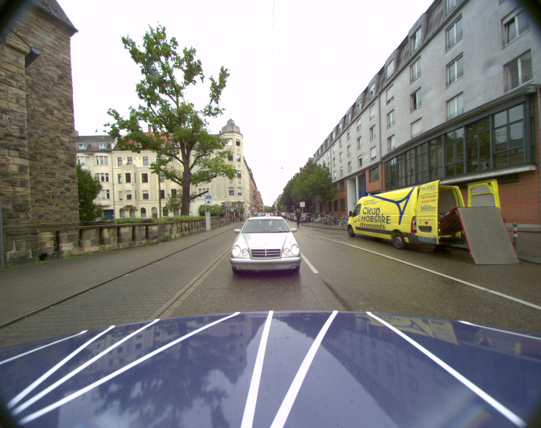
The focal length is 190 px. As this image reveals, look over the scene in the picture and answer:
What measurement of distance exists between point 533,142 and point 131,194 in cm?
5204

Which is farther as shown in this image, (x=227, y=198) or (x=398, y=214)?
(x=227, y=198)

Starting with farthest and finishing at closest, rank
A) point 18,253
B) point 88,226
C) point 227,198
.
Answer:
point 227,198 > point 88,226 > point 18,253

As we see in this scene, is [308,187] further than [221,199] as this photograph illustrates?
No

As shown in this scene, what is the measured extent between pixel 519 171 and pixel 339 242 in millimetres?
10531

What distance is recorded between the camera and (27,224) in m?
5.94

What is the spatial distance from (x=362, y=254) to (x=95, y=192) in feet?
55.8

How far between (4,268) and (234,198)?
114ft

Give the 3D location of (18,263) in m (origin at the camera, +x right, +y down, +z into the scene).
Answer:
(-7.58, 1.43, 5.69)

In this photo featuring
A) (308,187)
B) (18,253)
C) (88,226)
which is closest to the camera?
(18,253)

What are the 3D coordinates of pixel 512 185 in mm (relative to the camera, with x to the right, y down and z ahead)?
(13934, -1759, 10976)

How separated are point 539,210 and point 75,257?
2143cm

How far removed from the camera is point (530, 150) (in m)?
10.0

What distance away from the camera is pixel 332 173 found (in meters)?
41.3

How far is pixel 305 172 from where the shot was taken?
42109mm

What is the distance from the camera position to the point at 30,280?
4.83 meters

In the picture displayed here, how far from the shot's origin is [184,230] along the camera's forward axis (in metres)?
13.0

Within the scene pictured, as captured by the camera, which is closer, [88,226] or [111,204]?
[88,226]

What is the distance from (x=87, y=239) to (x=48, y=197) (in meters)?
3.73

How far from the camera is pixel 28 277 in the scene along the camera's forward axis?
5.11 m

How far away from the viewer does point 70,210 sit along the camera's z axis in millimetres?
9148

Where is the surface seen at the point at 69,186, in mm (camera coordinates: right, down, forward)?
(-9739, -1439, 9149)

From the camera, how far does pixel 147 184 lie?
4034cm
